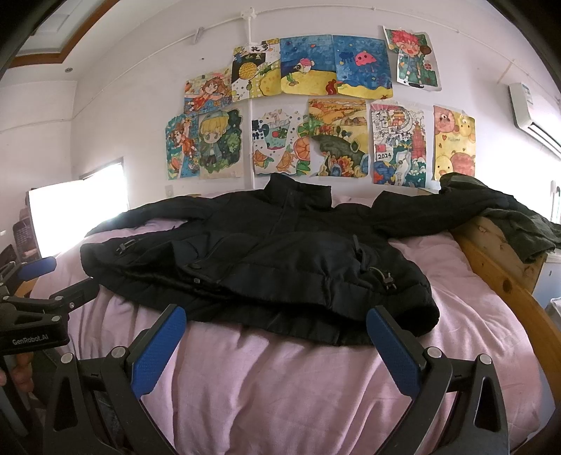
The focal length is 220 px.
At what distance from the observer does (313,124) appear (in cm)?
82.4

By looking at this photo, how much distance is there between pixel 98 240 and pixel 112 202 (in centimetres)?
130.6

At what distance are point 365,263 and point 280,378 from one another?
154 millimetres

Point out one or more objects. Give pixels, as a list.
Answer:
- dark green garment (519,224)

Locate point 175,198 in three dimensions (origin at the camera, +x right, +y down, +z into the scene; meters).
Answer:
(-0.318, -0.139, 0.608)

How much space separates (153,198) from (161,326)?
1.365m

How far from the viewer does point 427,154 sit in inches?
28.58

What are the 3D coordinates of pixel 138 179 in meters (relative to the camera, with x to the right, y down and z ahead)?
(-0.926, -0.431, 1.172)

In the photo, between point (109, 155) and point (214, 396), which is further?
point (109, 155)

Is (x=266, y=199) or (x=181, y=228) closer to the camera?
(x=181, y=228)

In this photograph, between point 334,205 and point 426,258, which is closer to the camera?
point 426,258

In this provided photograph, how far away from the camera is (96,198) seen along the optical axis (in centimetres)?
132.7

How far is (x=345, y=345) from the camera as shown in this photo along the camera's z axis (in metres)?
0.169

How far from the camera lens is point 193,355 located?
0.555 feet

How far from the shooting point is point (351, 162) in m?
0.846

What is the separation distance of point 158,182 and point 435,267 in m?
1.374

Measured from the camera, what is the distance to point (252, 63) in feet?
2.449

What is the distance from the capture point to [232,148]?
952mm
